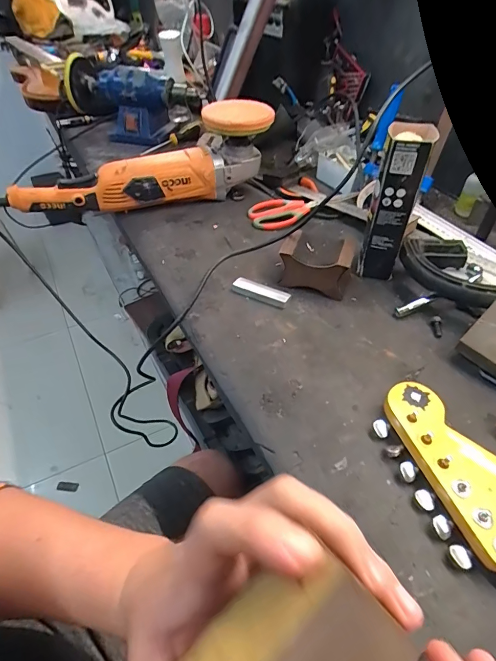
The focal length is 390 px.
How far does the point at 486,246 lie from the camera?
59.2cm

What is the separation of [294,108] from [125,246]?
47.17 inches

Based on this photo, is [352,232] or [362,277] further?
[352,232]

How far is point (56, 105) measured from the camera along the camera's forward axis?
1.122 meters

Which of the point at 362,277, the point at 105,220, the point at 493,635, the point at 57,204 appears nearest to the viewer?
the point at 493,635

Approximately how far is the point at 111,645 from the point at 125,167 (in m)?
0.666

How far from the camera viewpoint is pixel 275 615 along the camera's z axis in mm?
138

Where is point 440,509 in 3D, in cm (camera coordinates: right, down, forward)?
(16.5, 15.4, 33.1)

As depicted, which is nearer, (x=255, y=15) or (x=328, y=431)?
(x=328, y=431)

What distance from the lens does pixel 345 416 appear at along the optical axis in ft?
1.321

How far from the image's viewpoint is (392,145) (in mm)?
446

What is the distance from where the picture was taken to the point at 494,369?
1.378ft

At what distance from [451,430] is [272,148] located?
2.447ft

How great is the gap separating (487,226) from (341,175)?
312mm

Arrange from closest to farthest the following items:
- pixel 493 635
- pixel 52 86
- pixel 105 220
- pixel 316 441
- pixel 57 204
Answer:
pixel 493 635, pixel 316 441, pixel 57 204, pixel 52 86, pixel 105 220

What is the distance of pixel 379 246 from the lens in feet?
1.737

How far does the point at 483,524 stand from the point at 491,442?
106 mm

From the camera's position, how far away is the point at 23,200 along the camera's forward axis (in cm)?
63.3

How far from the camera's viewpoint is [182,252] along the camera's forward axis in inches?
24.48

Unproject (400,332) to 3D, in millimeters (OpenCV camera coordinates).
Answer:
(193, 3, 489)

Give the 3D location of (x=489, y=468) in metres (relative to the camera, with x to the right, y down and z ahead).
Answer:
(0.212, 0.122, 0.339)

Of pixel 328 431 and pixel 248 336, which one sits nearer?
pixel 328 431

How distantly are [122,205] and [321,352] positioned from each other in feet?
1.494
